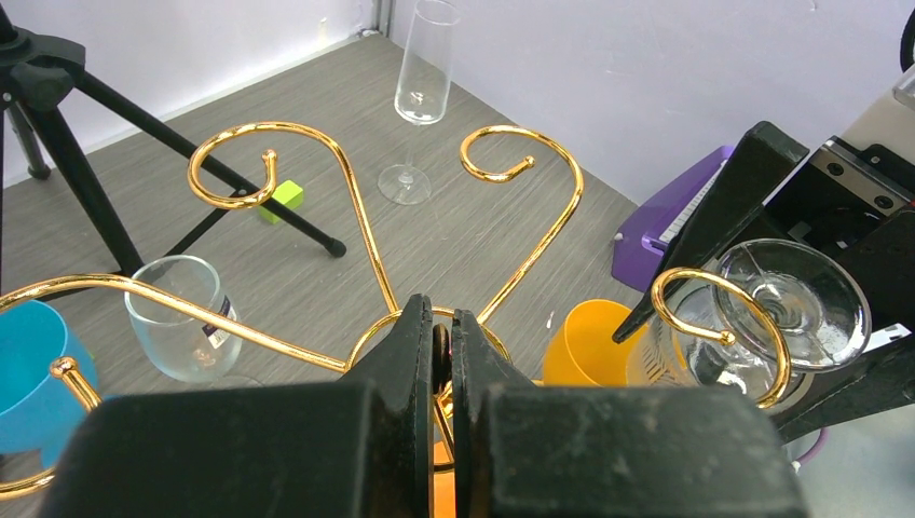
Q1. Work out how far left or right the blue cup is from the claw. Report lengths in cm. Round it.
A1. Left: 25cm

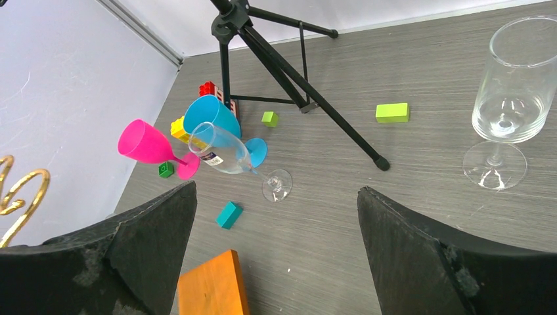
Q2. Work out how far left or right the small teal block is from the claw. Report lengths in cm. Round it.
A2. Left: 9cm

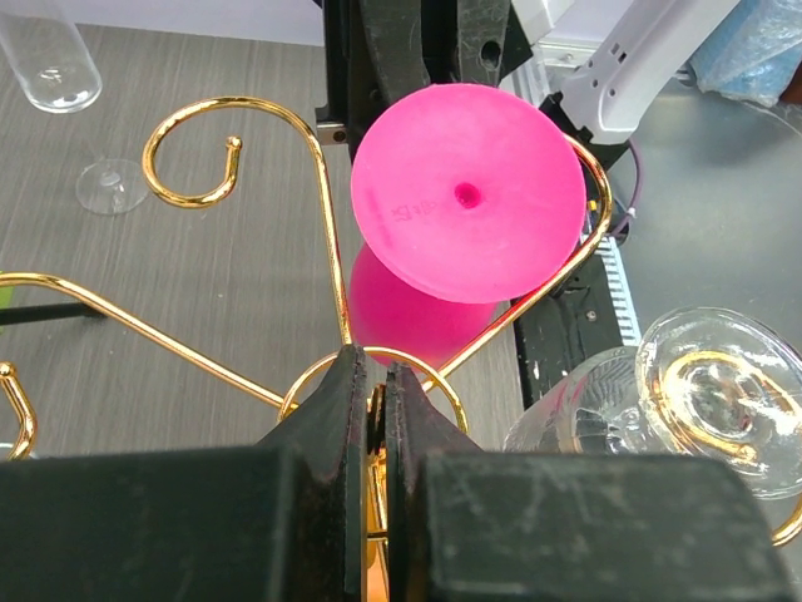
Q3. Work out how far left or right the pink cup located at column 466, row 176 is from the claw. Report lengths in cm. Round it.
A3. Right: 3cm

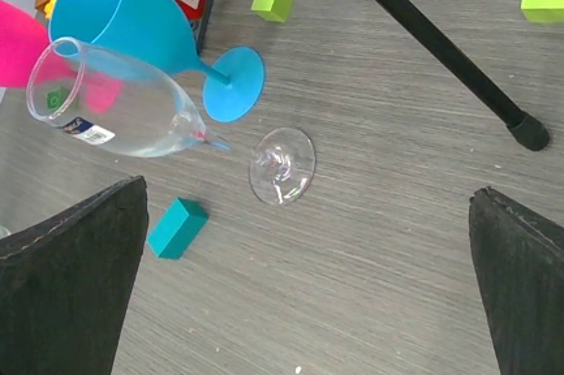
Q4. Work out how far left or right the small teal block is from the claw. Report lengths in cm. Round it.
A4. Left: 12cm

